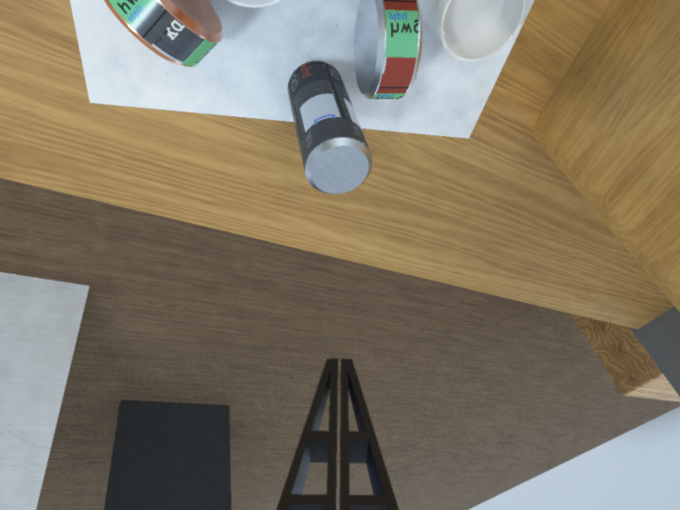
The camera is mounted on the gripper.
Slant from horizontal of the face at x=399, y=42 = 25°
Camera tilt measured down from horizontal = 41°
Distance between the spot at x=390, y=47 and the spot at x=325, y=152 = 9.2 centimetres
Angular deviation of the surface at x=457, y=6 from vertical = 90°
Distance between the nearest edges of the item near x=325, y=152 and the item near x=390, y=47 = 1.1 centimetres
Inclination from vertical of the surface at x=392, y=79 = 76°
